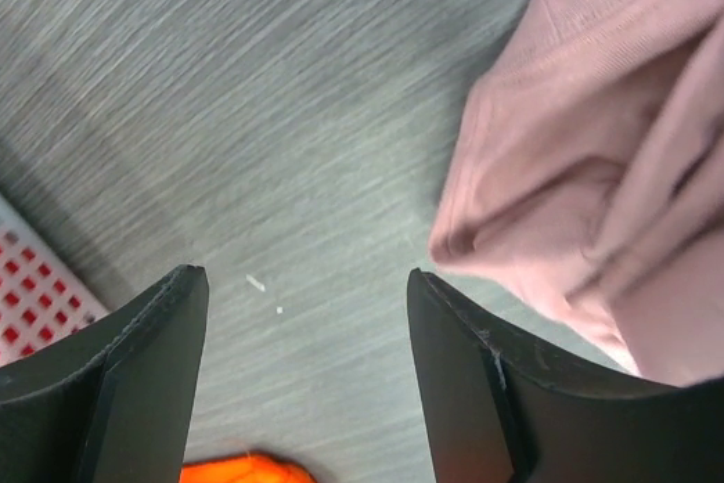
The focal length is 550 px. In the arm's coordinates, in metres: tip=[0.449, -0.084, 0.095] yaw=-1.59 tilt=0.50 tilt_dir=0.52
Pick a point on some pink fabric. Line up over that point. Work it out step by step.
Pink fabric: pixel (601, 194)
Where the gripper would land: (361, 172)
Gap right in the image ≈ 0.083 m
Gap up in the image ≈ 0.013 m, after correcting for the viewing angle (in raw pixels, the point is below the landing spot)
Image right, in the arm's axes = (cos(yaw), sin(yaw)) = (cos(-1.59), sin(-1.59)) = (-0.019, -1.000)
Image up, in the arm's axes = (-sin(yaw), cos(yaw)) = (1.000, -0.019)
Move = gap right * image right + gap up * image up = 0.083 * (-0.019, -1.000) + 0.013 * (1.000, -0.019) = (0.011, -0.083) m
Goal = tip + move = (0.449, -0.084) + (0.011, -0.083) = (0.460, -0.167) m
Length of the move = sqrt(0.011^2 + (-0.083)^2) = 0.084 m
Lined up to begin with (within 0.02 m)? 0.084 >= 0.02, so no
